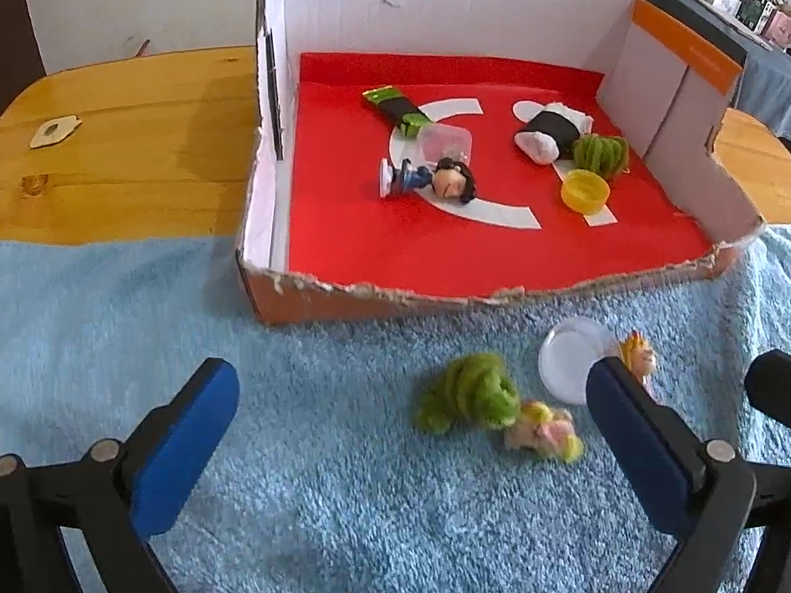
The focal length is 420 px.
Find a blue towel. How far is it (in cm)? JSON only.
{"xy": [332, 528], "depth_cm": 12.5}
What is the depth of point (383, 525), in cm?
12.9
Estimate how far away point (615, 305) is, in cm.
20.5
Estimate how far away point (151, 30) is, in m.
1.005
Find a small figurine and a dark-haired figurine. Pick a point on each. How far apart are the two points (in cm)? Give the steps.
Small figurine: pixel (473, 392), depth ≈ 14.1 cm
Dark-haired figurine: pixel (451, 181), depth ≈ 22.3 cm
Offset in the image plane ≈ 8.5 cm
Depth offset = 22.3 - 14.1 = 8.2 cm
Distance = √(offset in the image plane² + depth offset²) = √(8.5² + 8.2²) = 11.8 cm
